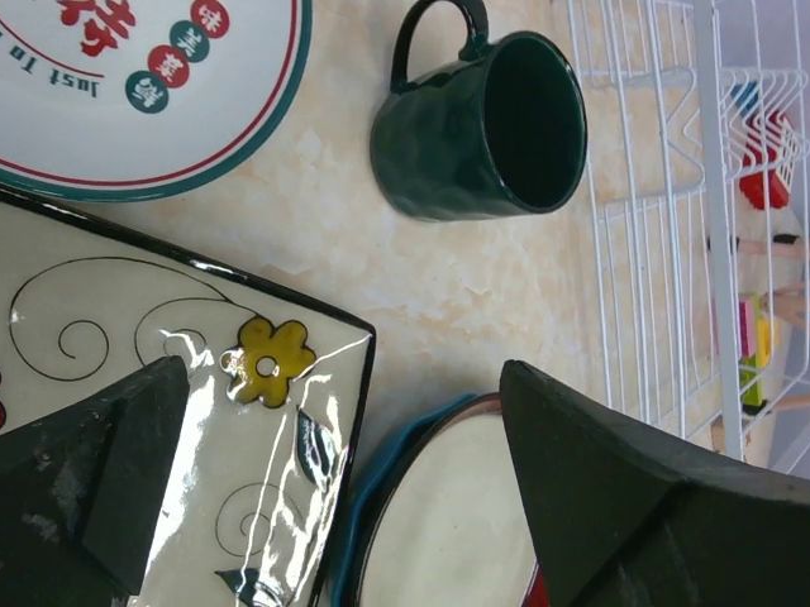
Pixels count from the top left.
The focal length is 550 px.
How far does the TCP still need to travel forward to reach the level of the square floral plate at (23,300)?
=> 5.1 centimeters
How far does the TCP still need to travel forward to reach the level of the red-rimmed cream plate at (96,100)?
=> 12.6 centimeters
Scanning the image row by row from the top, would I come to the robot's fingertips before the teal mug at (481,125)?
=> no
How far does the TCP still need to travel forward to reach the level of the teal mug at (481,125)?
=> 13.6 centimeters
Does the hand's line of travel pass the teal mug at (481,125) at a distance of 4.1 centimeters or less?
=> no
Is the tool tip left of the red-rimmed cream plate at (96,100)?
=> no
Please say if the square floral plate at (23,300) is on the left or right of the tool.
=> left
